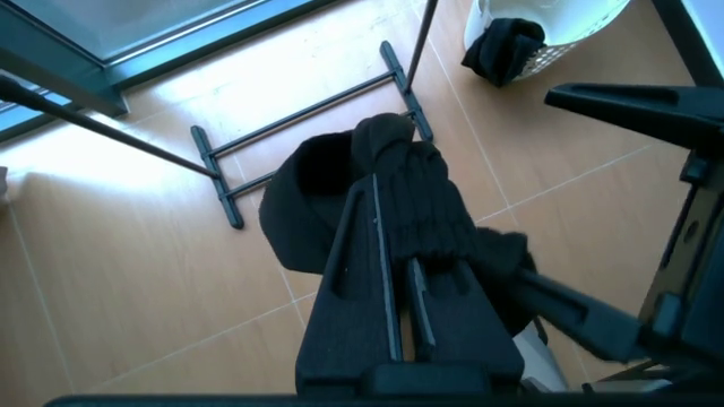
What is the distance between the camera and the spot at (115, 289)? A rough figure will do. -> 128 centimetres
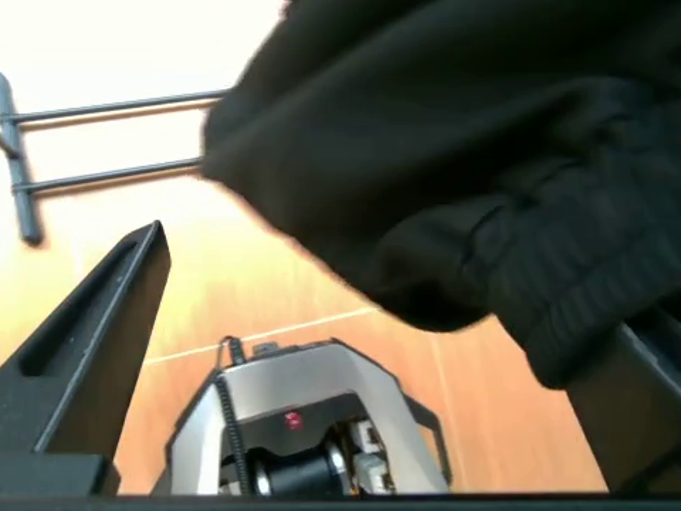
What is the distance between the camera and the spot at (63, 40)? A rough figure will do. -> 103 centimetres
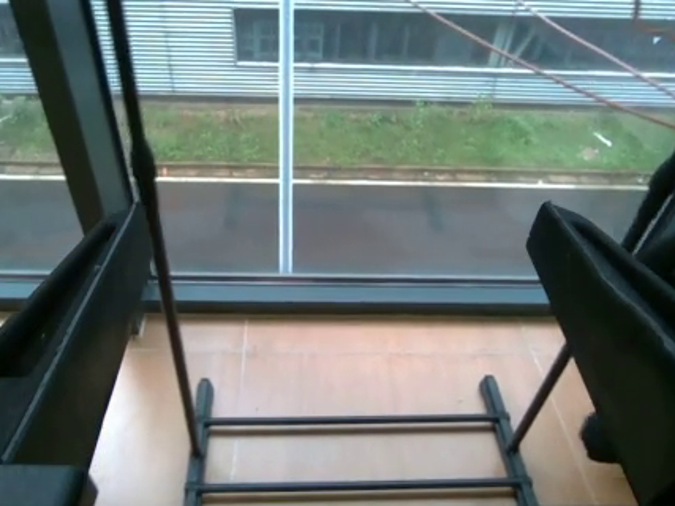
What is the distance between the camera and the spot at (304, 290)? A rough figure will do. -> 157 centimetres
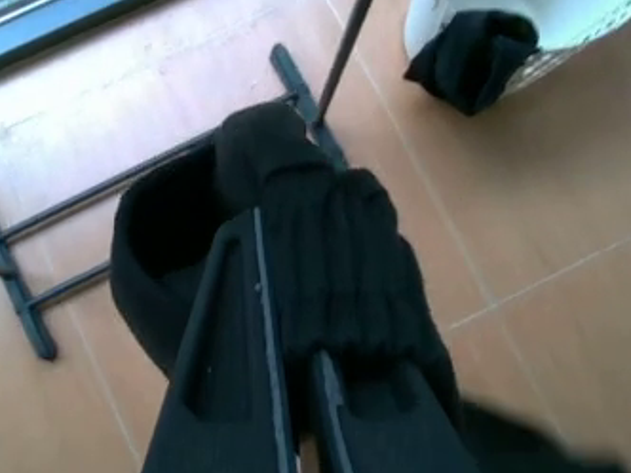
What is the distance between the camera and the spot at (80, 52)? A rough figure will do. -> 135 centimetres
